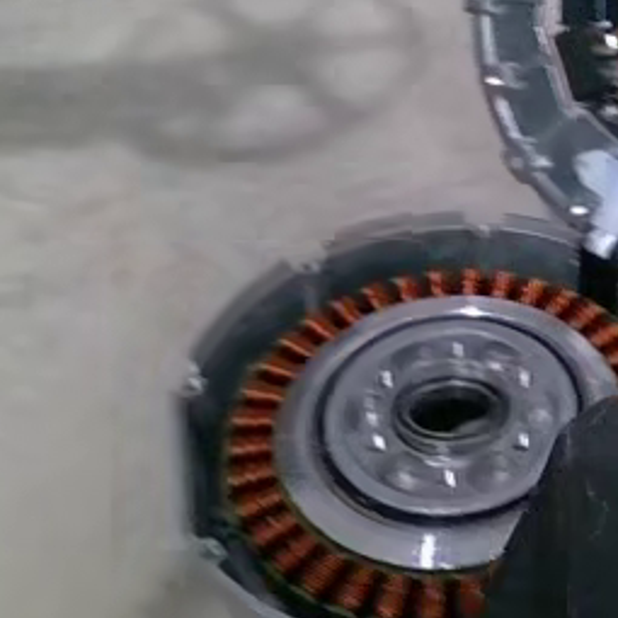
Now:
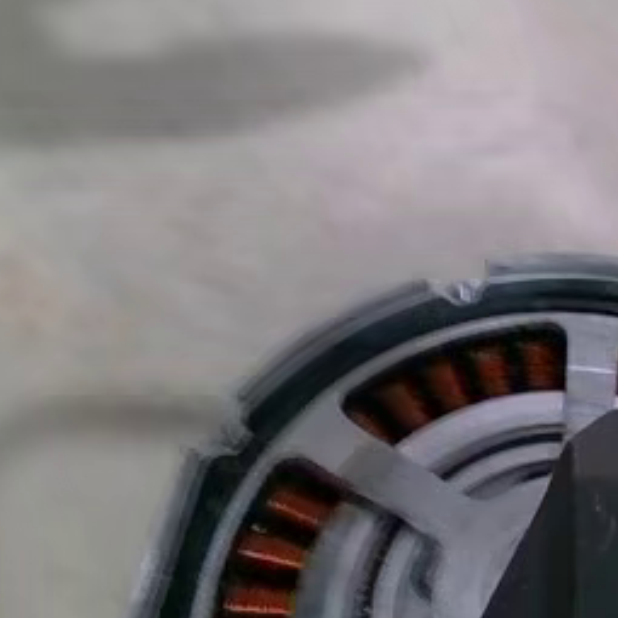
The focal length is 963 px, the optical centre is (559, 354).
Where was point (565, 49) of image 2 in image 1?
hidden
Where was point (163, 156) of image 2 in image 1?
[260, 194]
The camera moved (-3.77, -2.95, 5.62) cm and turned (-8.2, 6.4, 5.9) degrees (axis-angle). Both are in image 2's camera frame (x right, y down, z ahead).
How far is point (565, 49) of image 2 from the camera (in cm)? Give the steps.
Same point in image 1: hidden, so can't triangulate
Estimated depth ≈ 19.0 cm
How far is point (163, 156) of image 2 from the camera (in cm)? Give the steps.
Same point in image 1: (260, 194)
Lens distortion: small
Without the rotation = (260, 194) rotated by (8.2, -6.4, -5.9) degrees = (101, 78)
Disparity in y = 78 - 156 = -78 px
Pixels from centre = 78 - 354 = -276 px
Depth = (focal length · move down - pixels from centre · move ahead) / disparity = (963 · (-2.95) - (-276) · 5.62) / (-78) = (-2840.85 - (-1551.12)) / (-78) = -1289.73 / (-78) = 16.5 cm
